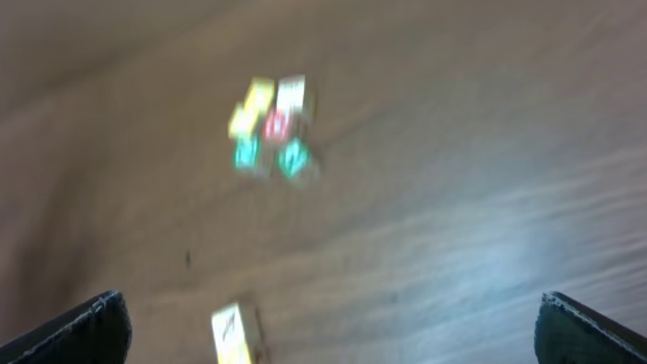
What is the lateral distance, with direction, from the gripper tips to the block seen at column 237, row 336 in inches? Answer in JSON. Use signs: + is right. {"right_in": -3.1}
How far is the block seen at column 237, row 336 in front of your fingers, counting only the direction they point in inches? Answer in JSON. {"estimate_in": 7.4}
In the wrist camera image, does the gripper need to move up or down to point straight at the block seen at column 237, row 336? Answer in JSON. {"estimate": "down"}
